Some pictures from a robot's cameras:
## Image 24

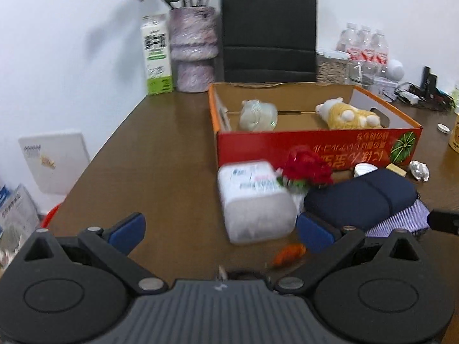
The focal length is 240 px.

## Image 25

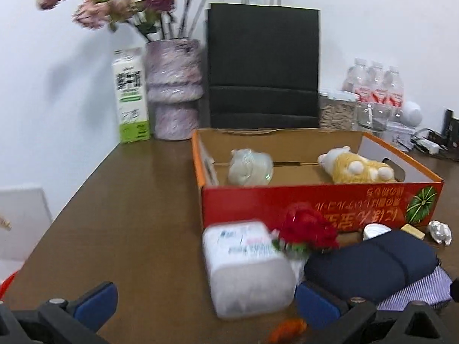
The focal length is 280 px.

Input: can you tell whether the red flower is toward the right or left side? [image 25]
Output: right
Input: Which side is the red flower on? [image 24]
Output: right
